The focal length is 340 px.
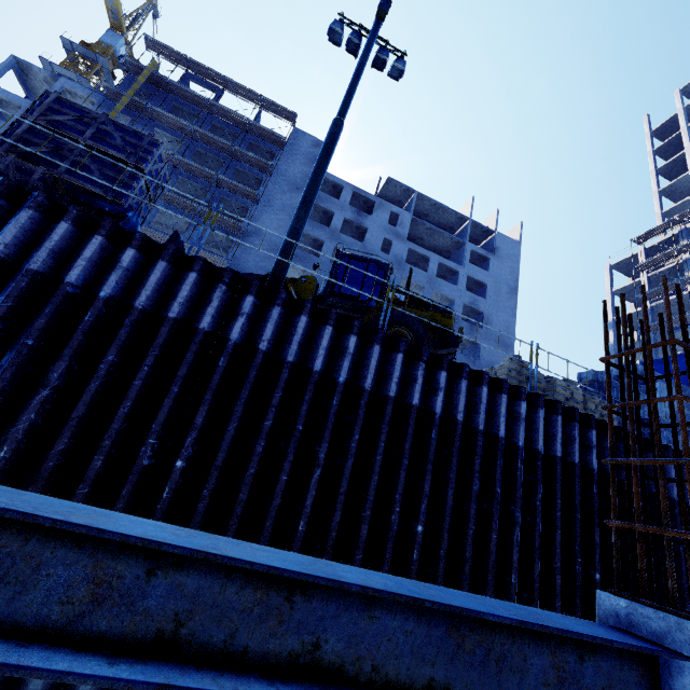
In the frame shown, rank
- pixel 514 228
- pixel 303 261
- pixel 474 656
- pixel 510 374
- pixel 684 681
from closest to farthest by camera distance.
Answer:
pixel 474 656 → pixel 684 681 → pixel 510 374 → pixel 303 261 → pixel 514 228

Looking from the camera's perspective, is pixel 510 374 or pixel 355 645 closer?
pixel 355 645

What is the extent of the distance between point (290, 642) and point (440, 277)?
1772 inches

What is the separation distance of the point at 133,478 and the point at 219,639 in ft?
14.2

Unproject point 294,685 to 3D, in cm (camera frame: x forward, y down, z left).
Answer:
(123, 121, 18)

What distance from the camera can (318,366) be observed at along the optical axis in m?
6.09

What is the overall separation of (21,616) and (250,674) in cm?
77

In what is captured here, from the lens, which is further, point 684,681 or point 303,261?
point 303,261

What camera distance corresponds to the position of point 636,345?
38125 mm

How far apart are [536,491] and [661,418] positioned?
6.00 m

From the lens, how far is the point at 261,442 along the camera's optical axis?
541cm

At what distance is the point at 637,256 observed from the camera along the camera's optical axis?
42000mm

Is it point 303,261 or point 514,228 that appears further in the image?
point 514,228

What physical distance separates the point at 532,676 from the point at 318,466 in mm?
4244

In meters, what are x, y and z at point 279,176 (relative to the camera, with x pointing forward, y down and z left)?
(36.28, -17.74, 6.86)

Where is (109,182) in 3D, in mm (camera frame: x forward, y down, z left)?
(6773, -3186, 4625)

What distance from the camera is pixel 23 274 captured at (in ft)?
16.5

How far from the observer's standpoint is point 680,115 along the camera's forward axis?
46.9m

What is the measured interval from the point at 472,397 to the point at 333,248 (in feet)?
102

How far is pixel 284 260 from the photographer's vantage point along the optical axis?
22.7ft

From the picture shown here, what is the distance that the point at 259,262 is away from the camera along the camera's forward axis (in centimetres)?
3256

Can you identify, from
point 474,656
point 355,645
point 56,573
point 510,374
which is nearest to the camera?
point 56,573

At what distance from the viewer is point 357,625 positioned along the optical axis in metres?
1.39
